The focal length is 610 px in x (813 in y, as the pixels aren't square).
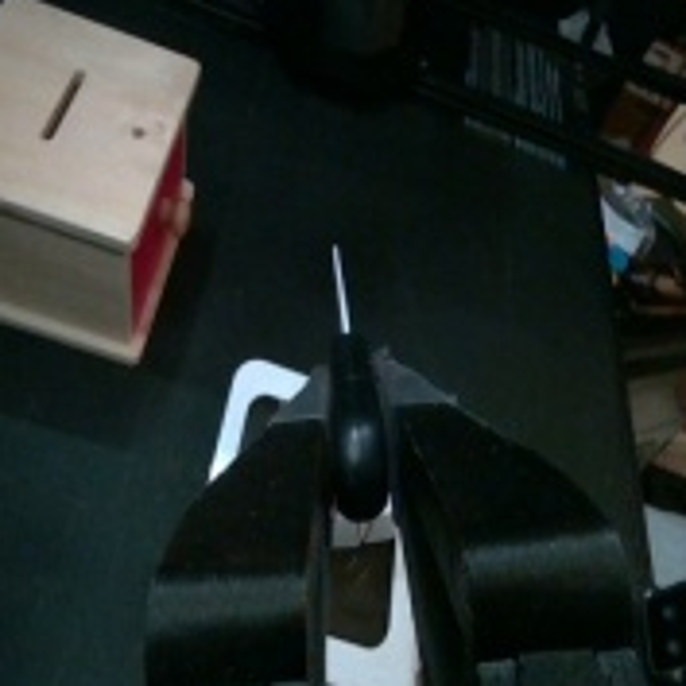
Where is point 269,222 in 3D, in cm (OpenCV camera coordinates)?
(-6.7, -8.2, 55.0)

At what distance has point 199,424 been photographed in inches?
17.58

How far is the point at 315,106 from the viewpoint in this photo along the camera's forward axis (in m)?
0.639

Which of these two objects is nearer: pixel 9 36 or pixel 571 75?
pixel 9 36

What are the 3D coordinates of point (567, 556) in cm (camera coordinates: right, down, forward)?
(2.7, 1.9, 7.4)

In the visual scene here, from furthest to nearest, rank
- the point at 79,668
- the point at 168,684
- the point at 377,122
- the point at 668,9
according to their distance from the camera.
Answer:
1. the point at 668,9
2. the point at 377,122
3. the point at 79,668
4. the point at 168,684

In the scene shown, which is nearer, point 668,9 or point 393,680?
point 393,680

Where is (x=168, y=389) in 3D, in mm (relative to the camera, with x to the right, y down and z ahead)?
(-130, 26, 453)

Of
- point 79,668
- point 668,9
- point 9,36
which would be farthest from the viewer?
point 668,9

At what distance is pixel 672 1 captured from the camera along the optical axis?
32.35 inches

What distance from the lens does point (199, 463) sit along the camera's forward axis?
0.434 meters

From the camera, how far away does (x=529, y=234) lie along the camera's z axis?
635 mm

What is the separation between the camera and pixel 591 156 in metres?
0.716

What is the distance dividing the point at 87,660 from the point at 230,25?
0.509 m

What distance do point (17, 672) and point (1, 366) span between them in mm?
161

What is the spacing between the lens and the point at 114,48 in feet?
1.437

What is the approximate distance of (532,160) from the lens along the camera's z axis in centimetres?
69.4

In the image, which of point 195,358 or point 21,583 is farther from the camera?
point 195,358

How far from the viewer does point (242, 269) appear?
20.40 inches

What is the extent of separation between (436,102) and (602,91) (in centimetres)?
33.9

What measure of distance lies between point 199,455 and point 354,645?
147 millimetres

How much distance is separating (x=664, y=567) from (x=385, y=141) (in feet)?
1.628

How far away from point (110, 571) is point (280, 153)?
33.5 cm
